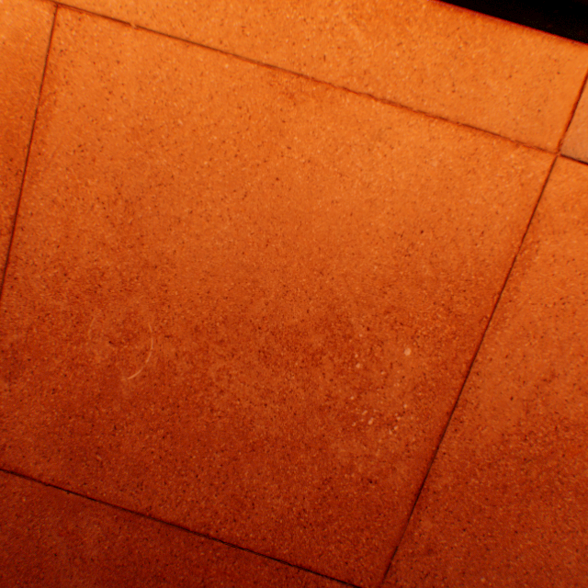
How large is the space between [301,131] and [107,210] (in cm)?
64

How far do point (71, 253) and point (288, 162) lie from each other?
2.41 feet

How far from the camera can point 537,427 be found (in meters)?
0.91

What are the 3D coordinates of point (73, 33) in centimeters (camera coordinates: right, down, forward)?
(-64, -76, 86)

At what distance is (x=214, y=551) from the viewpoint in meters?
1.01

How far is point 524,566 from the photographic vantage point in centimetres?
96

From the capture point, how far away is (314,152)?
85 cm

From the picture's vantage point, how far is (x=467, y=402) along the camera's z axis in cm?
91

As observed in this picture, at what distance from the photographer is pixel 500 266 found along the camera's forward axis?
0.86m

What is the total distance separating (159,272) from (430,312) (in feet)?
2.76

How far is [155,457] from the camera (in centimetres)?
99

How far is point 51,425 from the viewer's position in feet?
3.27

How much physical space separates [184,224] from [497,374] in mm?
1059

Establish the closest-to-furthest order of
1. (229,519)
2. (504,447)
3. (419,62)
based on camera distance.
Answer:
1. (419,62)
2. (504,447)
3. (229,519)

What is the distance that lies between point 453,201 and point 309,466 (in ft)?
3.06

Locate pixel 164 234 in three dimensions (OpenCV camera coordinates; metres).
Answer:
(-0.40, -0.18, 0.90)

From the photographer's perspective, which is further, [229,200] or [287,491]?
[287,491]

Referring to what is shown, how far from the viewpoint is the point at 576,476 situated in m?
0.92

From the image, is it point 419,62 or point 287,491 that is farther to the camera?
point 287,491

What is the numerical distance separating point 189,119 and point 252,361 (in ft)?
2.46

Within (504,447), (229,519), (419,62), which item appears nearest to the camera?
(419,62)

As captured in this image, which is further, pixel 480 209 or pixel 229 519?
pixel 229 519

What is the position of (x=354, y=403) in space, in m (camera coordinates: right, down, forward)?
(0.19, 0.35, 0.93)
